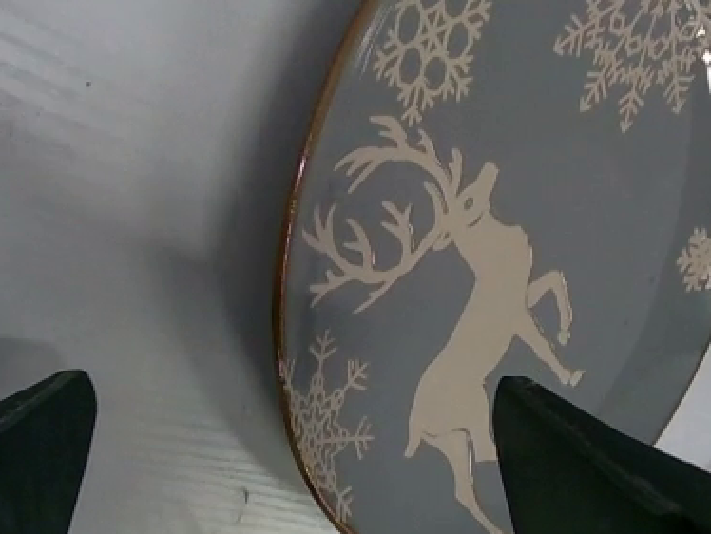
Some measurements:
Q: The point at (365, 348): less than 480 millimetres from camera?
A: Yep
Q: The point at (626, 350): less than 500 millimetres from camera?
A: Yep
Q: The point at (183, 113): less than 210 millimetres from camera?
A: Yep
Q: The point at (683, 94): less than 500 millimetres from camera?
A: Yep
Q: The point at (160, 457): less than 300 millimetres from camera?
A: Yep
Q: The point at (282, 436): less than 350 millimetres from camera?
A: Yep
